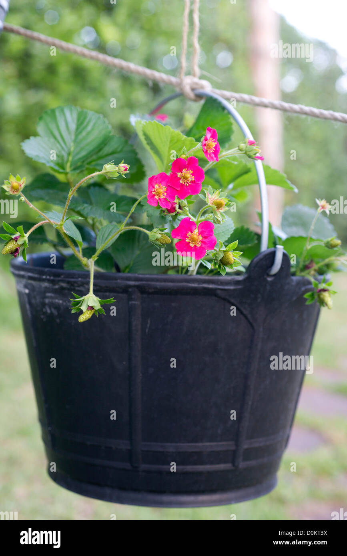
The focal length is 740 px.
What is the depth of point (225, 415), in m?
0.71
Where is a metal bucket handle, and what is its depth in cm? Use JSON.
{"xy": [257, 167], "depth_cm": 69.6}
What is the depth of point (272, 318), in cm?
70.6
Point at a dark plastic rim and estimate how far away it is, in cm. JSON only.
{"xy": [163, 497], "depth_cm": 71.5}
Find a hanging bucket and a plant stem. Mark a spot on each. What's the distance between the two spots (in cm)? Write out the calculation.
Hanging bucket: pixel (167, 377), depth ~ 69.4 cm
Plant stem: pixel (307, 242), depth ~ 75.9 cm
Gap in the image plane ~ 19.3 cm
Depth gap = 75.9 - 69.4 = 6.5 cm
Distance = sqrt(gap in the image plane**2 + depth gap**2) = sqrt(19.3**2 + 6.5**2) = 20.4 cm
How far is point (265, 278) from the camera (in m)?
0.68
